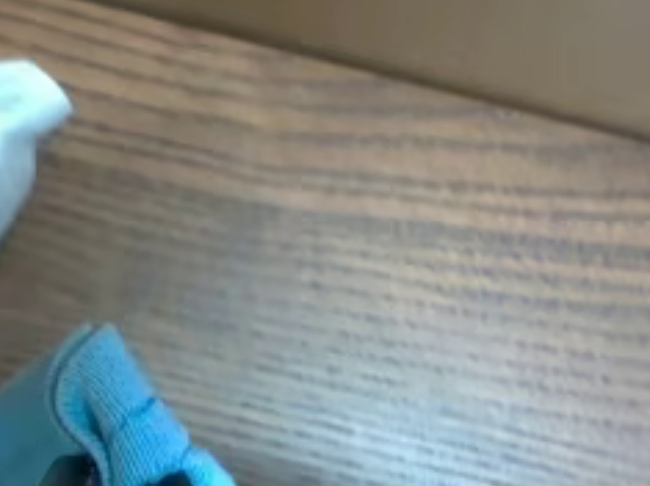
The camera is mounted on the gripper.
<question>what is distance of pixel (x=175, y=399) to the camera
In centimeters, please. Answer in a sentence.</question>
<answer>Its depth is about 22.3 cm.</answer>
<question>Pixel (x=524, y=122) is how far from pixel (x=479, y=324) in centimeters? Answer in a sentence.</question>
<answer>I get 5.8 cm.</answer>
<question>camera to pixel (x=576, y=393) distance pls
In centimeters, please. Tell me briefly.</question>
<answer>Maybe 24.5 cm.</answer>
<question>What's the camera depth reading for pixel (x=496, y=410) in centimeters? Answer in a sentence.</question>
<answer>I'd estimate 24.0 cm.</answer>
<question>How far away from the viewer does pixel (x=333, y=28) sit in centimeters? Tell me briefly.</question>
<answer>23.3 cm from the camera.</answer>
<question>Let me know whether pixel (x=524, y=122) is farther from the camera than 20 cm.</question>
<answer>Yes.</answer>
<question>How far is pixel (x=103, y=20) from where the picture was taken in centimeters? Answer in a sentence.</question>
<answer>Its depth is about 24.2 cm.</answer>
